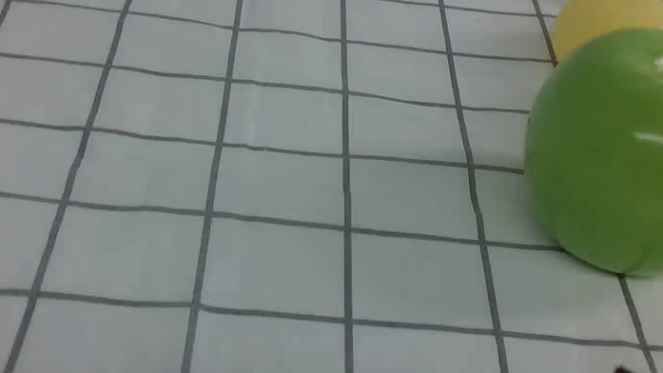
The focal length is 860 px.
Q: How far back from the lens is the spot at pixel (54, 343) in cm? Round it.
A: 24
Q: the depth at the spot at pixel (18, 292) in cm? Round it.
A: 25
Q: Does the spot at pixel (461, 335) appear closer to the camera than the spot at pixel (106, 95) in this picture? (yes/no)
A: yes
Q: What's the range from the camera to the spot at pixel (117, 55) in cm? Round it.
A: 35
